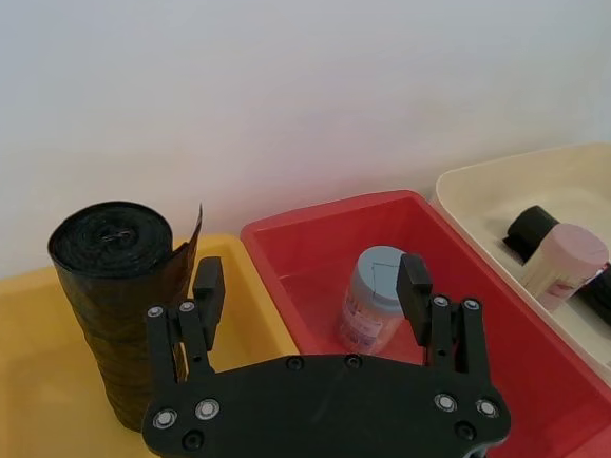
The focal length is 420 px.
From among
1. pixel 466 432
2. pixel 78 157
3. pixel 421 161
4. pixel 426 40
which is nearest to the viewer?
pixel 466 432

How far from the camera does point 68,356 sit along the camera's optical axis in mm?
305

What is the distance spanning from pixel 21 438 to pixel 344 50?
346mm

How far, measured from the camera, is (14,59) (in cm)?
21.8

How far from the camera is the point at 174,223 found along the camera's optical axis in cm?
34.7

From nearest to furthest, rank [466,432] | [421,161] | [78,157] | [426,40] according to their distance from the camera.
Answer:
[466,432], [78,157], [426,40], [421,161]

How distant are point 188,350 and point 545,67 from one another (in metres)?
0.48

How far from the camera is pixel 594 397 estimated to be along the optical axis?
0.955ft

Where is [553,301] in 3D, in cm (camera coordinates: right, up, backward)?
(25.1, -7.3, -41.5)

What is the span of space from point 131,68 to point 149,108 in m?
0.03

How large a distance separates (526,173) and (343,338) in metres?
0.35

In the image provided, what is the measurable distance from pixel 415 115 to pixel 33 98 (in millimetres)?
313

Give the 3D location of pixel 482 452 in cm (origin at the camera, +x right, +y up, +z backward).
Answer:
(4.4, -5.6, -10.3)

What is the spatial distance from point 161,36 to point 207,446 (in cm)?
23.2

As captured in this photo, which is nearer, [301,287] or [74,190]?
[74,190]

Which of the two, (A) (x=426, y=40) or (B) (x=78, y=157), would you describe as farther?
(A) (x=426, y=40)

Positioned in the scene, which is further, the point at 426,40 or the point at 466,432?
the point at 426,40

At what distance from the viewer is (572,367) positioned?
304mm

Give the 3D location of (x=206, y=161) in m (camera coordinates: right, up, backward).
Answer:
(-0.077, 0.052, -0.324)

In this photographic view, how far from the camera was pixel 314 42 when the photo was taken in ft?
0.98

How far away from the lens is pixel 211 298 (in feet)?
0.52

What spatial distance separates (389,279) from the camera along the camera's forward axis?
1.000 ft

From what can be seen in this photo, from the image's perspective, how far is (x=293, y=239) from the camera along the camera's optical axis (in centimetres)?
37.1
